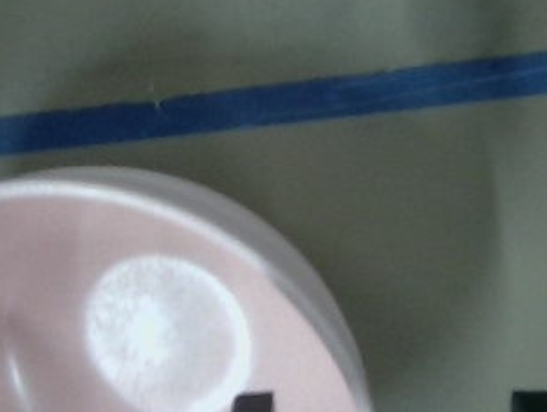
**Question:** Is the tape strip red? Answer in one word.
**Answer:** Blue

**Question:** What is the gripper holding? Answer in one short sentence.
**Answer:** The gripper doesn't appear to be holding anything.

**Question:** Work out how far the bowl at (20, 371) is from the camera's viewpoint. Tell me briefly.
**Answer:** 22.1 cm, roughly.

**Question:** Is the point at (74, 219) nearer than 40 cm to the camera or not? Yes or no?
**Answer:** yes

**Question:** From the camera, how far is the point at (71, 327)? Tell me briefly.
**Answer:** 21.8 cm, roughly.

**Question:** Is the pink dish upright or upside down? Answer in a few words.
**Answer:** Upright, open side up

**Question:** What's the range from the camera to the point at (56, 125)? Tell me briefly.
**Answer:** 20.8 cm or so.

